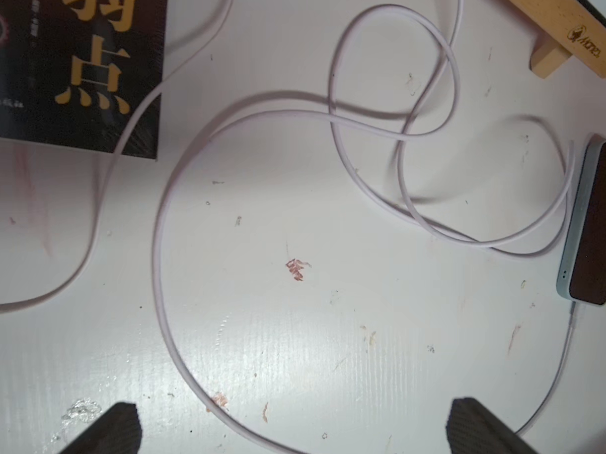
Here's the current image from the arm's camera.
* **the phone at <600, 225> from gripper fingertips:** 0.387 metres
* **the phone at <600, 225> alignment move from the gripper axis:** right 0.303 metres / down 0.060 metres
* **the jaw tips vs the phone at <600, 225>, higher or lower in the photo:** lower
